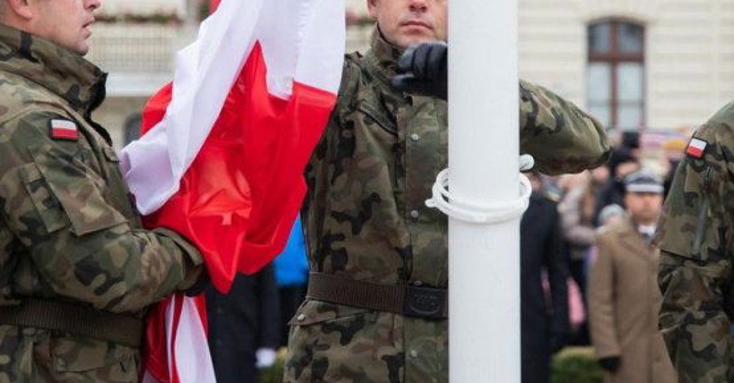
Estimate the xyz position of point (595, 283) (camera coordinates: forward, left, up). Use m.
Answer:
(11.61, -1.29, -0.52)

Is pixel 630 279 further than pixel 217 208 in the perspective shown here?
Yes

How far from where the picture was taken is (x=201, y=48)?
17.4 feet

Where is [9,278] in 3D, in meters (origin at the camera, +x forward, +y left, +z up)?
(4.85, 0.83, -0.20)

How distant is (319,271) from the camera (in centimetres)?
556

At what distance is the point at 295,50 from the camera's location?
17.2ft

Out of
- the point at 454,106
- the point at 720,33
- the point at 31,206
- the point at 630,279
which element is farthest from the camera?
the point at 720,33

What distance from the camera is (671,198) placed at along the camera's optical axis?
554 centimetres

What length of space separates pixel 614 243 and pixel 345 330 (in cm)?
629

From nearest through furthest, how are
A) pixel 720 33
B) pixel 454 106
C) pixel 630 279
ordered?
1. pixel 454 106
2. pixel 630 279
3. pixel 720 33

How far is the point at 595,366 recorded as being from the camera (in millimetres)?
13509

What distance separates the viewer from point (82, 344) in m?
4.90

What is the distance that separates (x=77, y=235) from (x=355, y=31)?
100.0 feet

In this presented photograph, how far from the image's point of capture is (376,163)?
5509 millimetres

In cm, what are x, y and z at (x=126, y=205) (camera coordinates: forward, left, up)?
(504, 59, -3)

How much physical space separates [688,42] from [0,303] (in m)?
34.4

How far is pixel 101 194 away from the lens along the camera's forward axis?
488 cm

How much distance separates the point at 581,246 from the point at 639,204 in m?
3.58

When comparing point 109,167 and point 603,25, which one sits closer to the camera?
point 109,167

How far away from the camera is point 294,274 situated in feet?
39.8

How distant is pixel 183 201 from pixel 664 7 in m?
34.0

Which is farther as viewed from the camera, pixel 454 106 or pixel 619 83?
pixel 619 83

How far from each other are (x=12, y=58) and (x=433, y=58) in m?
1.10
